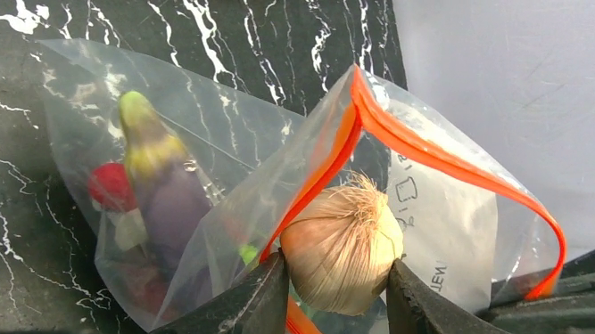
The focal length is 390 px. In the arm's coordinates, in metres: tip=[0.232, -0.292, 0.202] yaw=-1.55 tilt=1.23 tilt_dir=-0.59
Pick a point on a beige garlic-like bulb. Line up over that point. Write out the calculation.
Beige garlic-like bulb: at (341, 254)
Going straight down, the gripper lands at: (98, 246)
Offset right in the image ≈ -0.021 m, after correcting for the viewing angle (in raw pixels, the point is right of the landing spot)
Offset up in the image ≈ 0.007 m, after correcting for the viewing angle (in raw pixels, the point is below the landing spot)
Image right, in the arm's axes = (cos(yaw), sin(yaw)) = (cos(-1.55), sin(-1.55)) = (0.021, -1.000)
Image up, in the arm's axes = (-sin(yaw), cos(yaw)) = (1.000, 0.021)
Move = offset right × image right + offset up × image up = -0.021 × (0.021, -1.000) + 0.007 × (1.000, 0.021) = (0.007, 0.021) m
New position = tip + move = (0.232, -0.292) + (0.007, 0.021) = (0.239, -0.271) m
Distance to move = √(0.007² + 0.021²) = 0.022 m
Lined up to begin with (within 0.02 m)? 0.022 ≥ 0.02, so no
